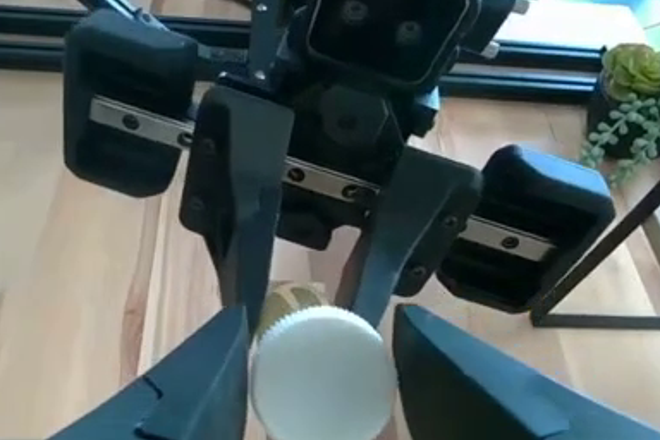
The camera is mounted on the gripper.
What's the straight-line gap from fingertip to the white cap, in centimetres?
1.0
